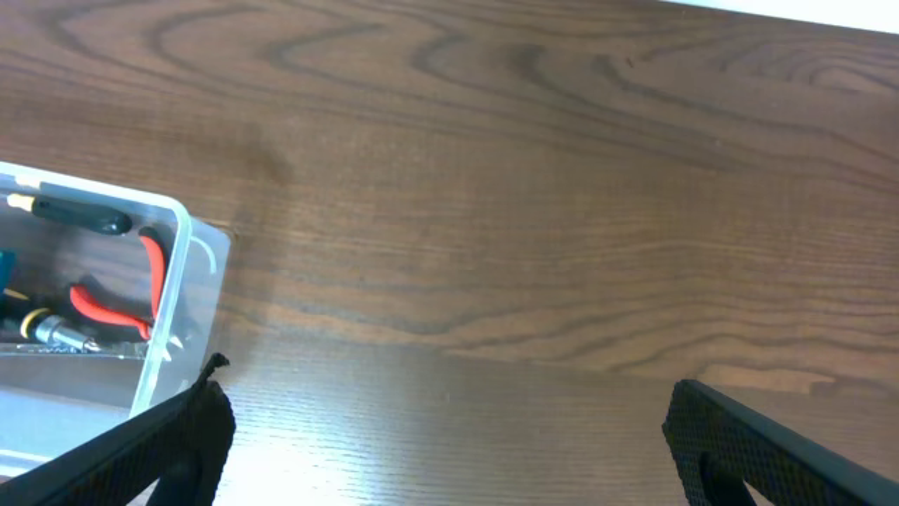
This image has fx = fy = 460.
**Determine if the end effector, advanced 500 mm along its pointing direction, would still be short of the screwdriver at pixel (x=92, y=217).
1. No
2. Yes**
1

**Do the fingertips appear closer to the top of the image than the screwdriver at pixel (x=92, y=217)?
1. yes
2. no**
2

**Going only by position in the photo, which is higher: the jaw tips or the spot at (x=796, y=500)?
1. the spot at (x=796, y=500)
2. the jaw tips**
2

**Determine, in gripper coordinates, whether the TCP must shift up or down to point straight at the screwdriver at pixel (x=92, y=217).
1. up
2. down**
2

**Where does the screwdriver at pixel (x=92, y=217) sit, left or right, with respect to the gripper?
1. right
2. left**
2

